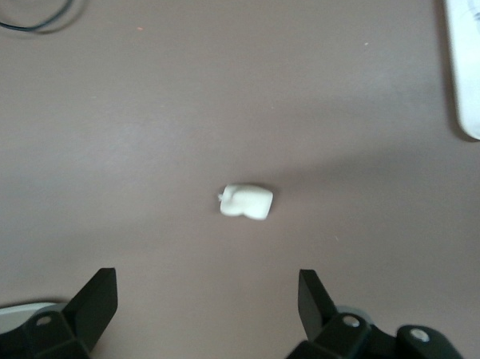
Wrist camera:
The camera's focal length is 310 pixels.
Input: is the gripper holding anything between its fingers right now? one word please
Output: no
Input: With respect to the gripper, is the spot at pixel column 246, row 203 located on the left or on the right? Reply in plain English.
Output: To bring the tool in line with the spot at pixel column 246, row 203, nudge it right.
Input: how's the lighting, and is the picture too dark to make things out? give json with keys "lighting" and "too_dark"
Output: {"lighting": "soft and fairly even", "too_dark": false}
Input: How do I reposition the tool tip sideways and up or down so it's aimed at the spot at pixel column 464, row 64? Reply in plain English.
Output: Depth aside, aligning with the spot at pixel column 464, row 64 needs a move of 29.1 centimetres right and 17.1 centimetres up.
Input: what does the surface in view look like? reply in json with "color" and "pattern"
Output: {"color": "greyish brown", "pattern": "plain"}
